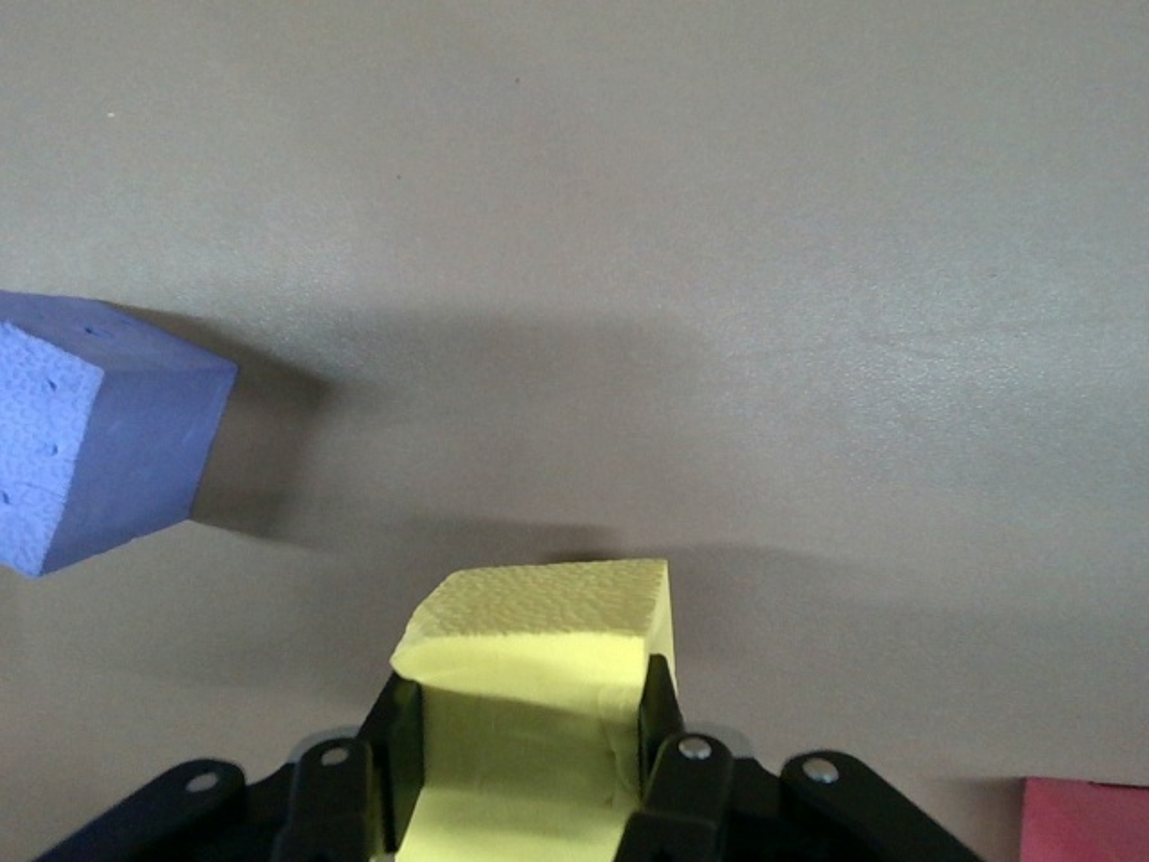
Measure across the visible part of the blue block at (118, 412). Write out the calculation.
Physical size ≈ 7.6 cm
Edge pixels: (118, 311), (118, 545)
Apparent size = 545 - 311 = 234 px
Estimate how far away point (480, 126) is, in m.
0.22
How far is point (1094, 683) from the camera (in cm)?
21.5
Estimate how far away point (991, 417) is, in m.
0.21
